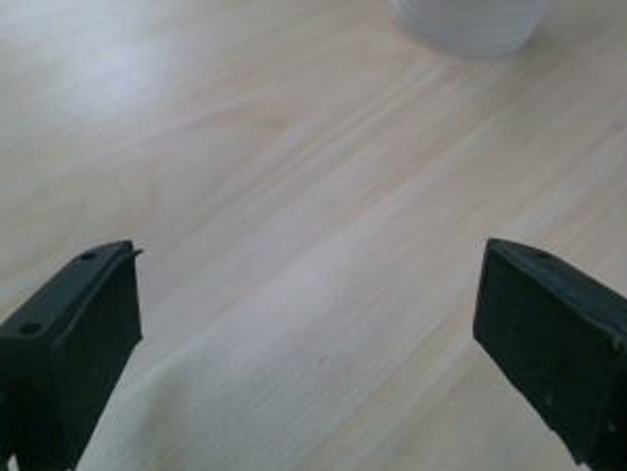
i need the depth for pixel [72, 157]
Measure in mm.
159

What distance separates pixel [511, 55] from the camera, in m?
0.23

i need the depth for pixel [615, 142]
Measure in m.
0.21

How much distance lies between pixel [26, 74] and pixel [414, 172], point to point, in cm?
16

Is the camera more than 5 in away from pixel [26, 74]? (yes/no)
Yes.

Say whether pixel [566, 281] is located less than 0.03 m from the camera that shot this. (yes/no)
No.

